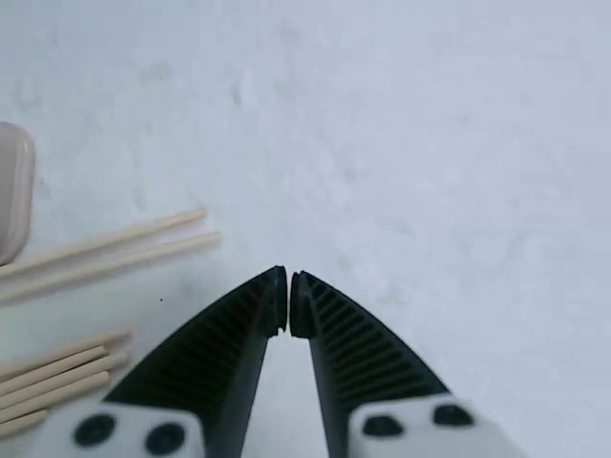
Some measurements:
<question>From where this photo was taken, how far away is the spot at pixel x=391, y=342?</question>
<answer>Around 10.2 centimetres</answer>
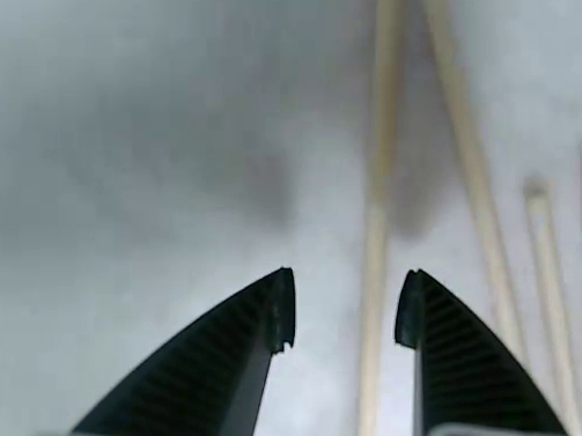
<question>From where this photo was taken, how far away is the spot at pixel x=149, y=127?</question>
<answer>Around 14.2 centimetres</answer>
